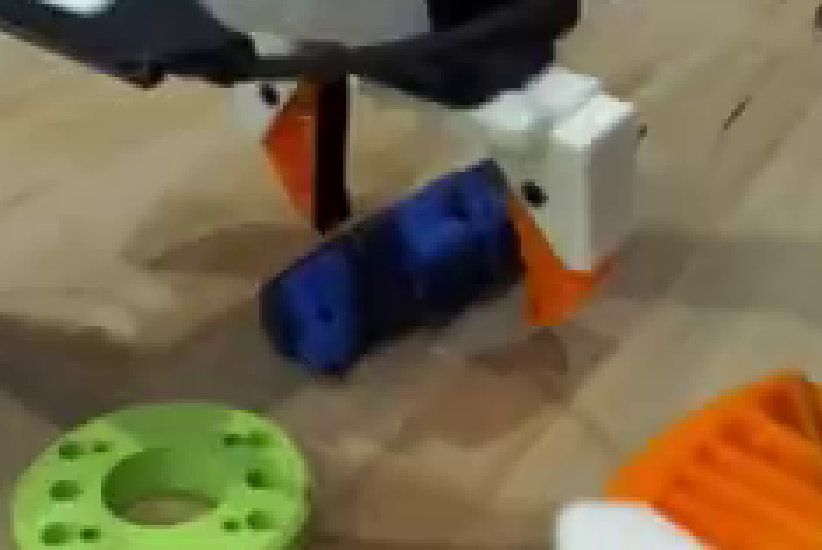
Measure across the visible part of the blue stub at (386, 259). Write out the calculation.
Real span ≈ 4.9 cm
Edges: (365, 220), (424, 327)
Span in pixels = √((424 − 365)² + (327 − 220)²) = 122 px
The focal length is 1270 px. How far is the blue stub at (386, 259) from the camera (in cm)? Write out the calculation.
Distance = focal length × real span / span in pixels = 1270 × 4.9 / 122 = 51.0 cm
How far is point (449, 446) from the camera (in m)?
0.441
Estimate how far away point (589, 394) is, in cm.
47.1
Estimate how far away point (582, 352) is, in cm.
49.5
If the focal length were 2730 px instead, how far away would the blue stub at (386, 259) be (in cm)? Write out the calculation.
Distance = focal length × real span / span in pixels = 2730 × 4.9 / 122 = 109.6 cm
